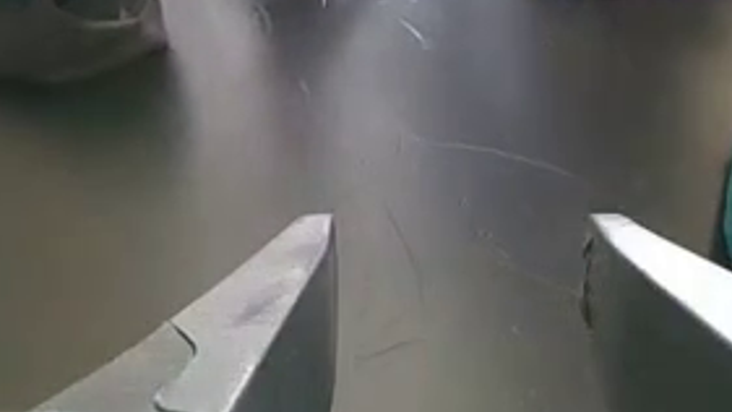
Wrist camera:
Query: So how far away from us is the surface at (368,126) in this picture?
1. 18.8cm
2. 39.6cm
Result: 2
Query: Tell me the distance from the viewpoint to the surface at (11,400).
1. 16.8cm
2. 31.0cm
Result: 2
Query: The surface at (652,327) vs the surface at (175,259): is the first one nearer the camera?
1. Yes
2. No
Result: 1
